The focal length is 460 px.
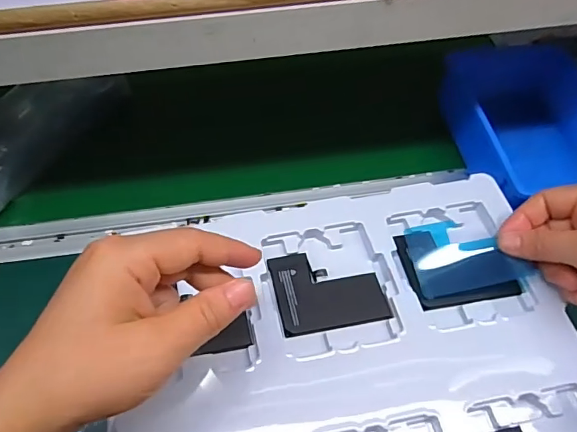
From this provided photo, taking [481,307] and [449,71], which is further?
[449,71]

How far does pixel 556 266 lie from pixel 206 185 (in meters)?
0.46

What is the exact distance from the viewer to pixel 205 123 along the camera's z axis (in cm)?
64.1

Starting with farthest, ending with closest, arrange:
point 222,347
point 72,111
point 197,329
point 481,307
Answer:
point 72,111, point 481,307, point 222,347, point 197,329

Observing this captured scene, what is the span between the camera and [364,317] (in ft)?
1.11

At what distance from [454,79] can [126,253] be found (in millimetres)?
434

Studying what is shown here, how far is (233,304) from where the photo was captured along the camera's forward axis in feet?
0.72

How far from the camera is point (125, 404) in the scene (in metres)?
0.19

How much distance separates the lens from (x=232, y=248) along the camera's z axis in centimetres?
23.8

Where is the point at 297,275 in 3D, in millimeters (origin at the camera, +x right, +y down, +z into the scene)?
(4, 43, 347)

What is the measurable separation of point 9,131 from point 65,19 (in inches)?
9.55

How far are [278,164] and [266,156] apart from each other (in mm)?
24

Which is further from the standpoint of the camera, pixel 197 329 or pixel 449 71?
pixel 449 71

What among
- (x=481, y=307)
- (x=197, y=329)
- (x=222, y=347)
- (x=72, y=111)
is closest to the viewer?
(x=197, y=329)

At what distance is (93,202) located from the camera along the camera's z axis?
55.2 cm

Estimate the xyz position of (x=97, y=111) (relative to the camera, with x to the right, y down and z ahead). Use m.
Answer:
(-0.227, -0.124, 0.517)

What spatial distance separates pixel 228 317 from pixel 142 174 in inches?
16.89

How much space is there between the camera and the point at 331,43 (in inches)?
23.71

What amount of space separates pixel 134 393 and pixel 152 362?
1.4 cm

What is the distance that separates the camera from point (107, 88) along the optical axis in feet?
1.68

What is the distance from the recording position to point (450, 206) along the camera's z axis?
385 mm

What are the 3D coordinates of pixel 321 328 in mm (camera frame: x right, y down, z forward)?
(21, 77, 330)
